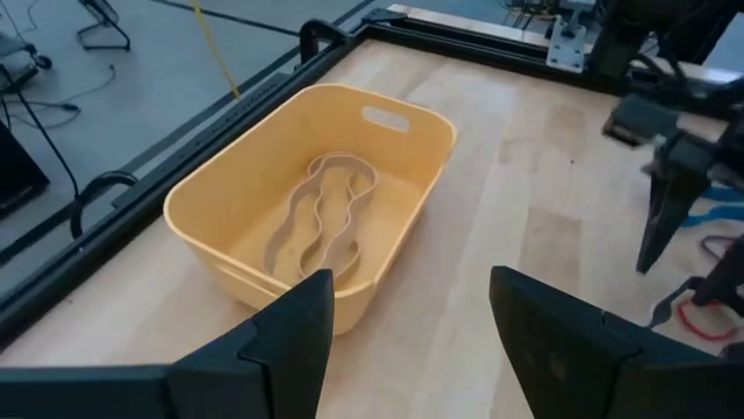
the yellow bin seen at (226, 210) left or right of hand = left
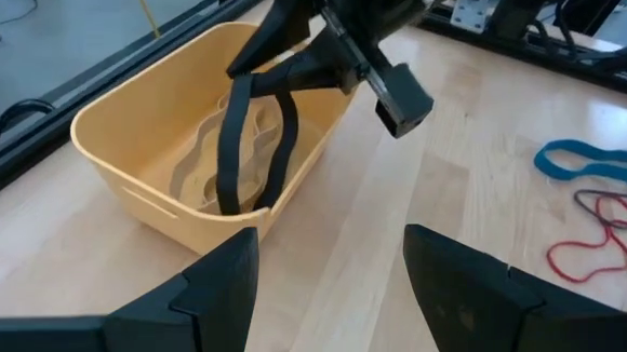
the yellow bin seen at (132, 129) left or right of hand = left
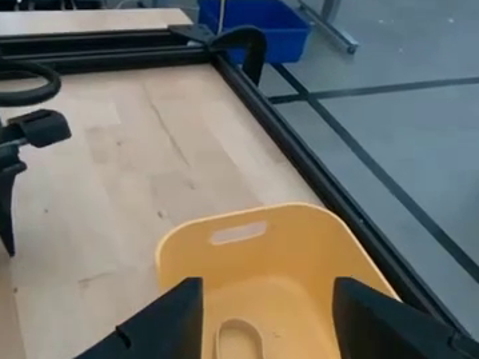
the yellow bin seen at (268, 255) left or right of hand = right
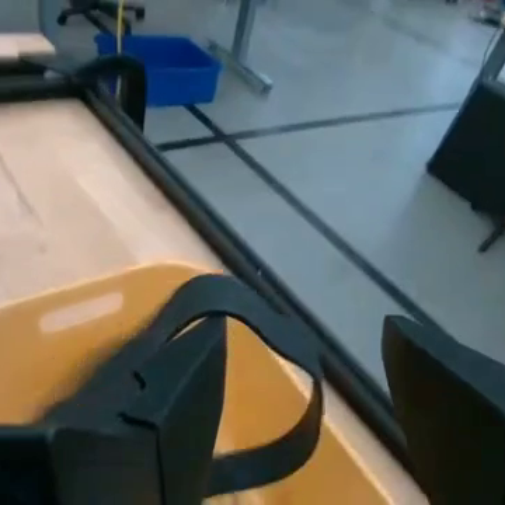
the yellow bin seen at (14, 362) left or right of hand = left
